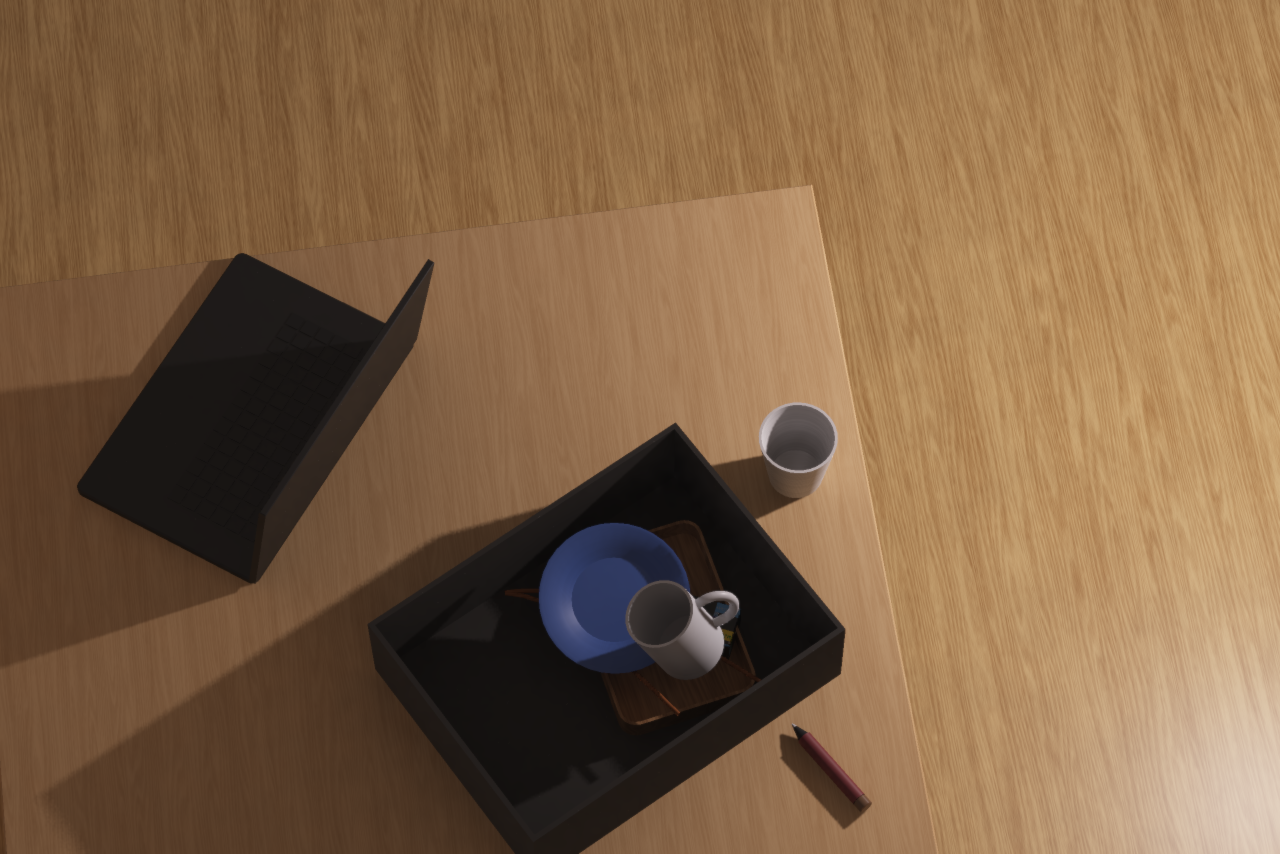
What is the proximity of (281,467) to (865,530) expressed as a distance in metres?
0.644

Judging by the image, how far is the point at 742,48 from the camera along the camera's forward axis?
5.178 metres

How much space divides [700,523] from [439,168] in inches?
43.66

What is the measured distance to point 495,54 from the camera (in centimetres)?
517.6

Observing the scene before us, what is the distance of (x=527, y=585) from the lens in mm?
4108

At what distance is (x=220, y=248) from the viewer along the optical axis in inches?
198.49

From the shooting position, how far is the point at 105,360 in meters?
4.239

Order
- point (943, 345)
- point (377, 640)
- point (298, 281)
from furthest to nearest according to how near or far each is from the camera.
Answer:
point (943, 345) → point (298, 281) → point (377, 640)

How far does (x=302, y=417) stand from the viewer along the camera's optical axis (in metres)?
4.190

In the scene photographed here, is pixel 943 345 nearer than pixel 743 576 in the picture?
No

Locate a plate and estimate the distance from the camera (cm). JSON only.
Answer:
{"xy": [603, 593], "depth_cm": 403.0}

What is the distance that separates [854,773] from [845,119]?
1363 millimetres

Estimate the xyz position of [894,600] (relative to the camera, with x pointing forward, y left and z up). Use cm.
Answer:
(480.6, -32.3, -22.0)

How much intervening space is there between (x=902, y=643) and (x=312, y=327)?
0.961 meters

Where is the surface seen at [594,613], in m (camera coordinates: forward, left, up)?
(4.025, 0.048, -0.198)

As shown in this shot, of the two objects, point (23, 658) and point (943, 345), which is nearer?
point (23, 658)

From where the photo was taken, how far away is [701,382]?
4.222 meters

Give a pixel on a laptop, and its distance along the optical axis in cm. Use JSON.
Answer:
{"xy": [250, 414], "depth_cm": 419.4}

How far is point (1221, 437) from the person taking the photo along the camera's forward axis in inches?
193.19
